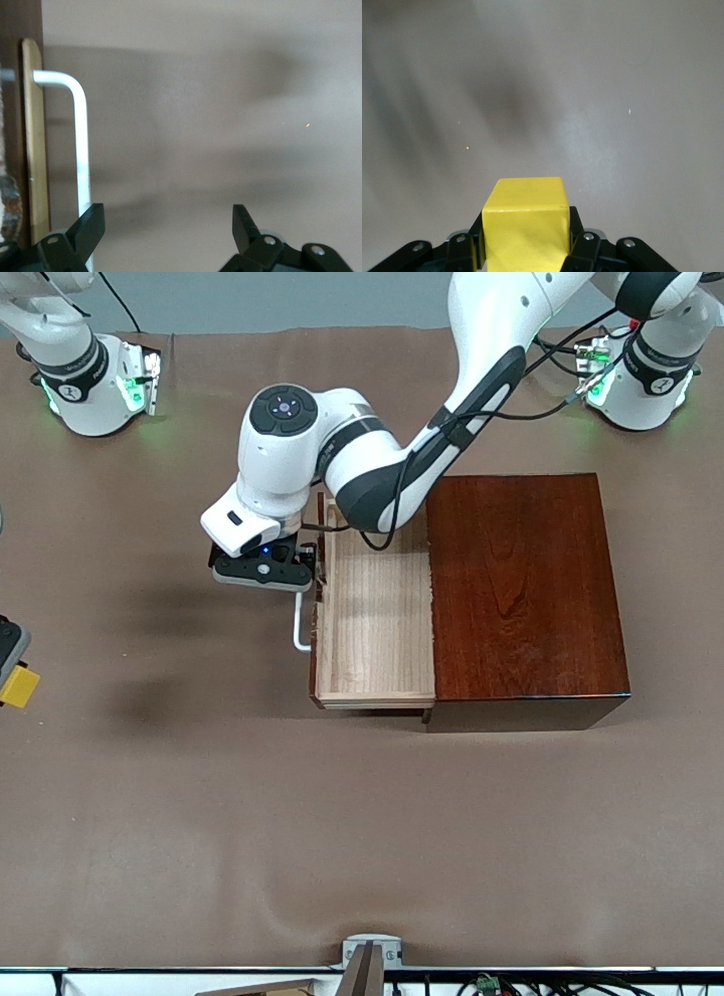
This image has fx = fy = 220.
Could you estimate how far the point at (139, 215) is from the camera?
Measured from the camera, the point at (139, 215) is 11.6 inches away.

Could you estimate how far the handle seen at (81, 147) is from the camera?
Measured from the camera, the handle seen at (81, 147) is 7.1 inches away.

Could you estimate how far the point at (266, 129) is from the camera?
Measured from the camera, the point at (266, 129) is 13.2 inches away.

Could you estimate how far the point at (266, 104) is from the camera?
Measured from the camera, the point at (266, 104) is 13.2 inches away.

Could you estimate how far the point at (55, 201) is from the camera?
Measured from the camera, the point at (55, 201) is 10.7 inches away.

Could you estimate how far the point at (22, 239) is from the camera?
Measured from the camera, the point at (22, 239) is 5.5 inches away.

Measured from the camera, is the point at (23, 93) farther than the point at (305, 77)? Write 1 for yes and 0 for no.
0

